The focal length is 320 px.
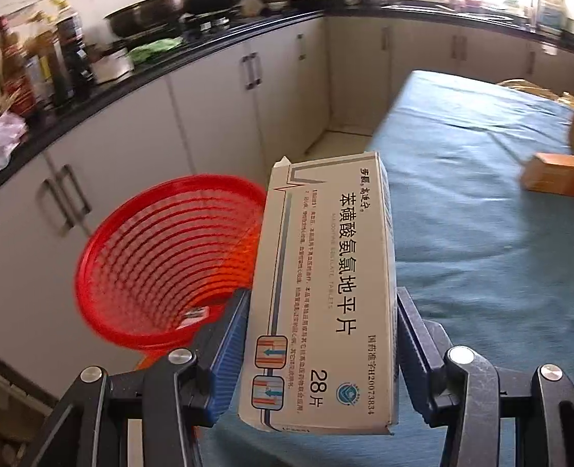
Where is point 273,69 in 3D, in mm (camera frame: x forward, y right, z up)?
(1167, -68, 662)

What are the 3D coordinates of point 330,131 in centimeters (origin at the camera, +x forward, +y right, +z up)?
(186.8, 26.2, 62.7)

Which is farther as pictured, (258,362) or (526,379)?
(258,362)

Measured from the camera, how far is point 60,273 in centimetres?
59.4

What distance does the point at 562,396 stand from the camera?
0.157ft

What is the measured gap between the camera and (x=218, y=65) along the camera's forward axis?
0.893 metres

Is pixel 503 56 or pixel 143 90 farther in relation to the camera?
pixel 503 56

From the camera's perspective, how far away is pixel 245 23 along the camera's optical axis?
1.053 metres

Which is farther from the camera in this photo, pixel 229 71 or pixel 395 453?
pixel 229 71

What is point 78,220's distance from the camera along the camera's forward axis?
0.621m

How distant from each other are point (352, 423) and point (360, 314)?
3.6cm

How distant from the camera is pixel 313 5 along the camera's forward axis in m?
1.400

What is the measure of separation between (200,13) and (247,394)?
4.686ft

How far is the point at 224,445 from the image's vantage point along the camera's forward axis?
0.563ft

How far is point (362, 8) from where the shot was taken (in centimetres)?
133.7

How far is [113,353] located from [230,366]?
909 mm

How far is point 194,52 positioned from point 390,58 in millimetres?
1120

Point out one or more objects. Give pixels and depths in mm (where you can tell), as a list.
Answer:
- red mesh basket (164, 256)
- tall white medicine box (323, 292): 109 mm
- blue table (503, 281): 198 mm
